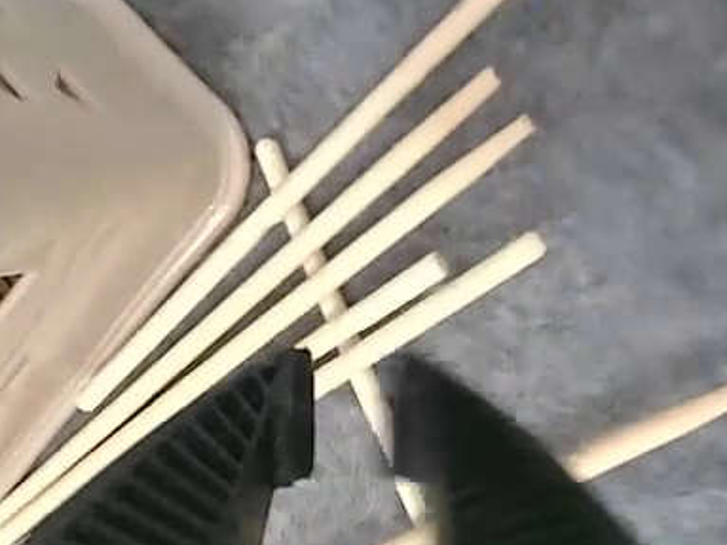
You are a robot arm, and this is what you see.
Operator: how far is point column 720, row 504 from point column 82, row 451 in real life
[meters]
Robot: 0.151 m
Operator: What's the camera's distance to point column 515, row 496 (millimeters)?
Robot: 99 mm
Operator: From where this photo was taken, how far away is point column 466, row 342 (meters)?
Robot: 0.183 m
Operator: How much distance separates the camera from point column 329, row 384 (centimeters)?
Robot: 18.9 cm
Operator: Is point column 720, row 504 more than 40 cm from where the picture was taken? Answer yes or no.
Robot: No
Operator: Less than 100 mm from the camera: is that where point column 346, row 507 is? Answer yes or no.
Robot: No
